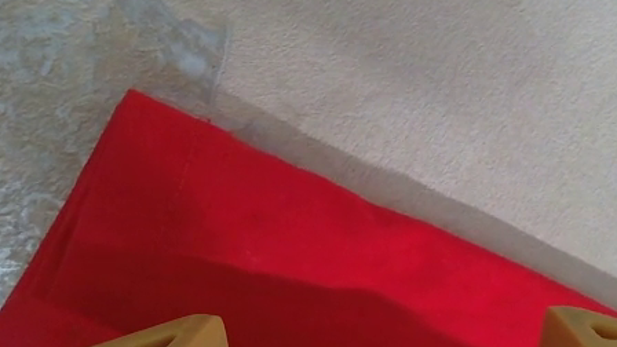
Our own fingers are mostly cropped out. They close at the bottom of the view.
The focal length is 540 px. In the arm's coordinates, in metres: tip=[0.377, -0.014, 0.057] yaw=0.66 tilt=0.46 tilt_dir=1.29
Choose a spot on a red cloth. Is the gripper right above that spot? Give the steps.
Red cloth: at (384, 335)
Going straight down, the gripper lands at: (336, 276)
Error right in the picture ≈ 0.011 m
Error up in the picture ≈ -0.016 m
Picture right, in the arm's axes = (cos(yaw), sin(yaw)) = (cos(0.66), sin(0.66)) = (0.790, 0.613)
Picture up, in the arm's axes = (-sin(yaw), cos(yaw)) = (-0.613, 0.790)
Move = error right * picture right + error up * picture up = 0.011 * (0.790, 0.613) + (-0.016) * (-0.613, 0.790) = (0.018, -0.006) m
New position = tip + move = (0.377, -0.014) + (0.018, -0.006) = (0.395, -0.020) m
Length of the move = sqrt(0.018^2 + (-0.006)^2) = 0.019 m
Lined up (within 0.02 m)? 0.019 < 0.02, so yes
